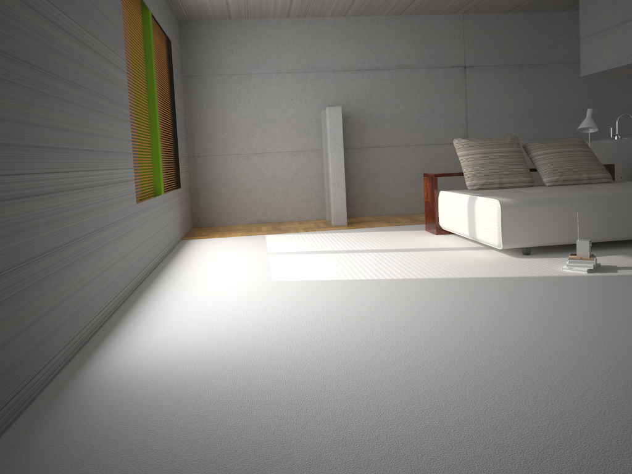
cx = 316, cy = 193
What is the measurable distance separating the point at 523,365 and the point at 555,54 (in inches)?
305

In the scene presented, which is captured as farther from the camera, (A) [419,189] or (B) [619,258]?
(A) [419,189]

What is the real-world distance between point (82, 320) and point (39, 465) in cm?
127

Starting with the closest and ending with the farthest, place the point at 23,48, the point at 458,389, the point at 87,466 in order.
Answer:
the point at 87,466, the point at 458,389, the point at 23,48

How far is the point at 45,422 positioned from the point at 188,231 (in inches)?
228

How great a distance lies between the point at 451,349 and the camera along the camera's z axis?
268cm

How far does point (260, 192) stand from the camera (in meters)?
8.50

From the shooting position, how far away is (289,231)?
7411mm

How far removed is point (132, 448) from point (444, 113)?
770 centimetres

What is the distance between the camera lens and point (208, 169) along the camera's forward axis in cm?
839

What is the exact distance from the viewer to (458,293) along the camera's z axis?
3.71 m

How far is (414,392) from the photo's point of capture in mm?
2215

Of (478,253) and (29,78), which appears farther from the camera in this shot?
(478,253)

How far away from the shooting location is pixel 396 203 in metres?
8.76

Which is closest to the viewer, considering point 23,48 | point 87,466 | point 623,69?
point 87,466

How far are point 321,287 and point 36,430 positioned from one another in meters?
2.32

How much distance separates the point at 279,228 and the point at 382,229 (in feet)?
4.98

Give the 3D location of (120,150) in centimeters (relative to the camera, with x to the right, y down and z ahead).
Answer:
(-147, -32, 409)

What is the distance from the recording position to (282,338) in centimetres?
296

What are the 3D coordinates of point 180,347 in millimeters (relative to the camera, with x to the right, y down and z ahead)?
(-720, 821, 2899)

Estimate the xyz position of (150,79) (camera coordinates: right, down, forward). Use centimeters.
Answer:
(-173, -119, 570)

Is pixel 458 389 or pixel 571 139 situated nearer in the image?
pixel 458 389

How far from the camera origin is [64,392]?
94.0 inches
